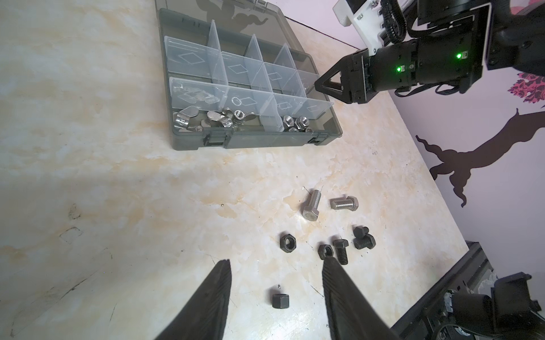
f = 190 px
Please estimate the fingertips' distance from the black nut at pixel (280,300). Measure in mm. Digits only. 167
